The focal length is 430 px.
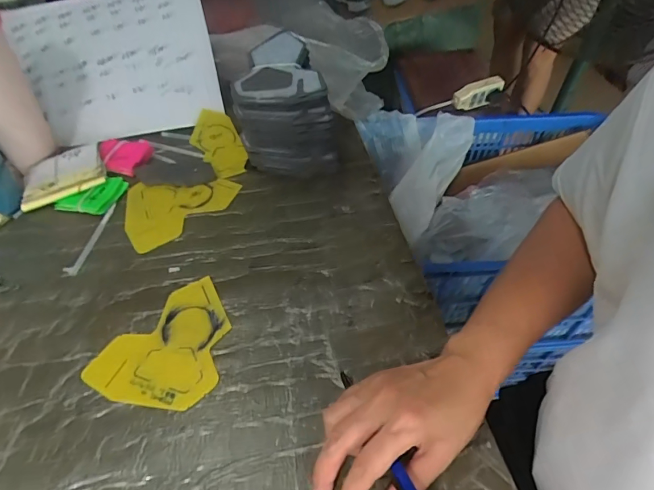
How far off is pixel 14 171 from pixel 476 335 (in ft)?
1.74

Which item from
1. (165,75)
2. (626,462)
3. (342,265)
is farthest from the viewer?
(165,75)

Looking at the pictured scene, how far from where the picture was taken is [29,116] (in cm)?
48.7

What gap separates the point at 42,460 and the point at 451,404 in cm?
30.5

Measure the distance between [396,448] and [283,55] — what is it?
40.4 centimetres

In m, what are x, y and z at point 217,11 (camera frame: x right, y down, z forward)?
(-0.180, -0.384, 0.709)

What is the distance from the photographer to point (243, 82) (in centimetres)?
46.4

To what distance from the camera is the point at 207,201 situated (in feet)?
1.66

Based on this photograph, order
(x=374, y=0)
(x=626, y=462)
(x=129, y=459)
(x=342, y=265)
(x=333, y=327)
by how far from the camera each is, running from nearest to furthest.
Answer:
(x=626, y=462) < (x=129, y=459) < (x=333, y=327) < (x=342, y=265) < (x=374, y=0)

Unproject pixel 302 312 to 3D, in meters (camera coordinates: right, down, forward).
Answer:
(-0.023, 0.064, 0.410)

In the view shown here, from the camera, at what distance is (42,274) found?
16.96 inches

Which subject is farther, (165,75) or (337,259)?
(165,75)

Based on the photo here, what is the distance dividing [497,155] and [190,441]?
0.91 meters

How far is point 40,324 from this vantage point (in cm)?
39.7

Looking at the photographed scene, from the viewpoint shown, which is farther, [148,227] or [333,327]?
[148,227]

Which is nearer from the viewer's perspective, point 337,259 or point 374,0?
point 337,259

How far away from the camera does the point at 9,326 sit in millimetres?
395

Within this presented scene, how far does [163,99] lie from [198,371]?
38.4 centimetres

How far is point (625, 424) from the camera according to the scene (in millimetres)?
220

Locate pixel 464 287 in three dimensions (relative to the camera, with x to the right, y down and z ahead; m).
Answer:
(0.235, 0.072, 0.737)

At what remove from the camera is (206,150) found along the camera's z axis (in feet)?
1.82

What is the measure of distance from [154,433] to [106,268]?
18.6cm

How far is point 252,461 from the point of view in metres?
0.33
